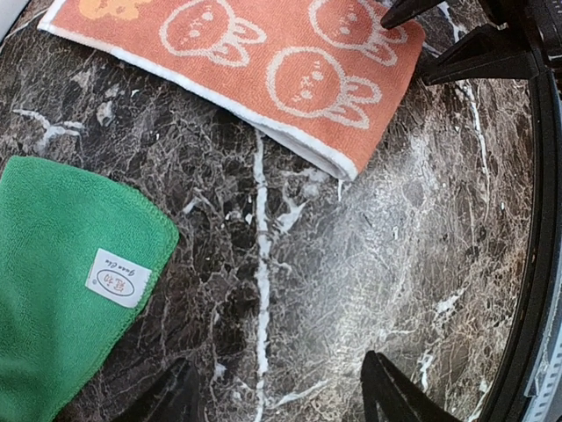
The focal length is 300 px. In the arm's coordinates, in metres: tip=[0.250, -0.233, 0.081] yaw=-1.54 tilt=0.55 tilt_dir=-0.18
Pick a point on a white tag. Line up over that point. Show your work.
White tag: pixel (118, 279)
Going straight down, the gripper lands at: (263, 323)
Gap right in the image ≈ -0.080 m
Gap up in the image ≈ 0.024 m
Image right, in the arm's axes = (cos(yaw), sin(yaw)) = (cos(-1.54), sin(-1.54)) = (0.031, -1.000)
Image up, in the arm's axes = (-sin(yaw), cos(yaw)) = (1.000, 0.031)
Move = gap right × image right + gap up × image up = -0.080 × (0.031, -1.000) + 0.024 × (1.000, 0.031) = (0.022, 0.081) m
Target = tip + move = (0.250, -0.233) + (0.022, 0.081) = (0.272, -0.152) m
Distance to move = √(0.022² + 0.081²) = 0.084 m
Lined up already (within 0.02 m)? 0.084 ≥ 0.02, so no
